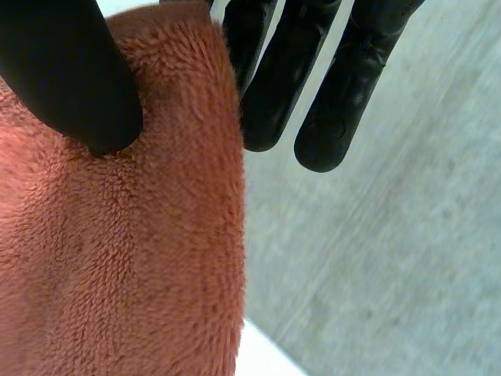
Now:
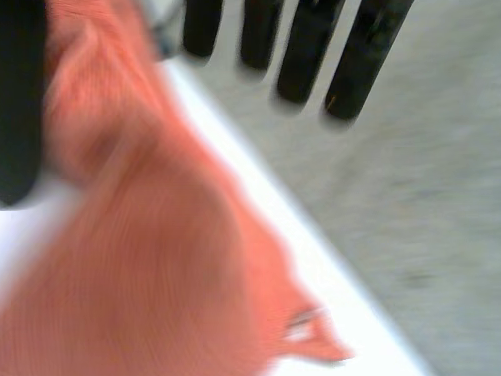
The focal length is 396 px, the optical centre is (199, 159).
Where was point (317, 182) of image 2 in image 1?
[311, 314]
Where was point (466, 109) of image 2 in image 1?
[423, 233]
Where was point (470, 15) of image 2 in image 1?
[403, 151]
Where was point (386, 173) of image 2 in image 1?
[371, 299]
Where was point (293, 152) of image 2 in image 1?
[282, 286]
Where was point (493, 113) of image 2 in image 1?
[446, 235]
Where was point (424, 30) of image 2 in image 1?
[369, 166]
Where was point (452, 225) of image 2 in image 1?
[442, 343]
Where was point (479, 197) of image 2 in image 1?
[457, 313]
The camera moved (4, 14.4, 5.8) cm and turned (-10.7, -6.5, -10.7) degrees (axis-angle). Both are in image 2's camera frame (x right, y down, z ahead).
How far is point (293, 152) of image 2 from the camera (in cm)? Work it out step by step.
Same point in image 1: (282, 286)
Lens distortion: small
Corrected for the turn = (282, 286) rotated by (10.7, 6.5, 10.7) degrees = (307, 228)
Parallax in y = 228 - 152 = 76 px
Pixels from centre = 228 - 159 = 69 px
Depth = (focal length * move down - pixels from centre * move ahead) / parallax = (396 * 14.4 - 69 * 5.8) / 76 = (5702.4 - 400.2) / 76 = 5302.2 / 76 = 69.8 cm
